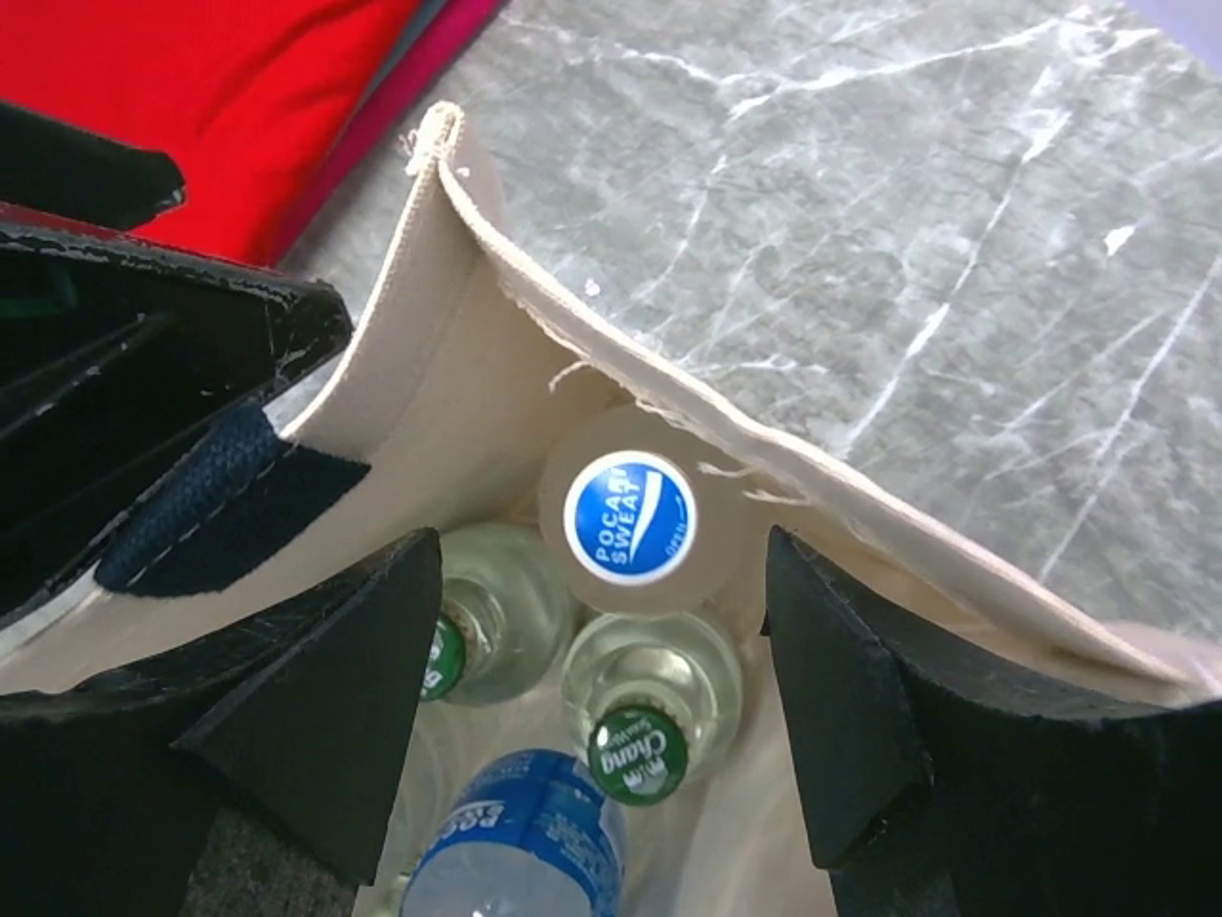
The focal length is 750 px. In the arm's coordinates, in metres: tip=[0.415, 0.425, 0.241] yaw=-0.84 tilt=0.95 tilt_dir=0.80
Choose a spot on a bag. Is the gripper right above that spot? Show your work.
Bag: pixel (478, 362)
Spot straight below the gripper: (606, 543)
Offset right in the image ≈ -0.028 m
Offset up in the image ≈ 0.040 m
Image right, in the arm's axes = (cos(yaw), sin(yaw)) = (cos(-0.84), sin(-0.84)) = (0.667, -0.745)
Image up, in the arm's axes = (-sin(yaw), cos(yaw)) = (0.745, 0.667)
Move = offset right × image right + offset up × image up = -0.028 × (0.667, -0.745) + 0.040 × (0.745, 0.667) = (0.011, 0.048) m
Goal = tip + move = (0.415, 0.425) + (0.011, 0.048) = (0.426, 0.473) m
Distance to move = √(0.011² + 0.048²) = 0.049 m
Lined up (within 0.02 m)? 0.049 ≥ 0.02, so no
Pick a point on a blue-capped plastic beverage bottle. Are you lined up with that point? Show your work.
Blue-capped plastic beverage bottle: pixel (527, 845)
Spot straight below the gripper: (606, 543)
Offset right in the image ≈ -0.029 m
Offset up in the image ≈ -0.087 m
Image right, in the arm's axes = (cos(yaw), sin(yaw)) = (cos(-0.84), sin(-0.84)) = (0.667, -0.745)
Image up, in the arm's axes = (-sin(yaw), cos(yaw)) = (0.745, 0.667)
Move = offset right × image right + offset up × image up = -0.029 × (0.667, -0.745) + (-0.087) × (0.745, 0.667) = (-0.084, -0.036) m
Goal = tip + move = (0.415, 0.425) + (-0.084, -0.036) = (0.331, 0.389) m
Distance to move = √((-0.084)² + (-0.036)²) = 0.091 m
Lined up (within 0.02 m)? 0.091 ≥ 0.02, so no
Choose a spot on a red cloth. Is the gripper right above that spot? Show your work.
Red cloth: pixel (243, 86)
Spot straight below the gripper: (606, 543)
Offset right in the image ≈ -0.189 m
Offset up in the image ≈ 0.200 m
Image right, in the arm's axes = (cos(yaw), sin(yaw)) = (cos(-0.84), sin(-0.84)) = (0.667, -0.745)
Image up, in the arm's axes = (-sin(yaw), cos(yaw)) = (0.745, 0.667)
Move = offset right × image right + offset up × image up = -0.189 × (0.667, -0.745) + 0.200 × (0.745, 0.667) = (0.023, 0.274) m
Goal = tip + move = (0.415, 0.425) + (0.023, 0.274) = (0.438, 0.699) m
Distance to move = √(0.023² + 0.274²) = 0.275 m
Lined up (within 0.02 m)? 0.275 ≥ 0.02, so no
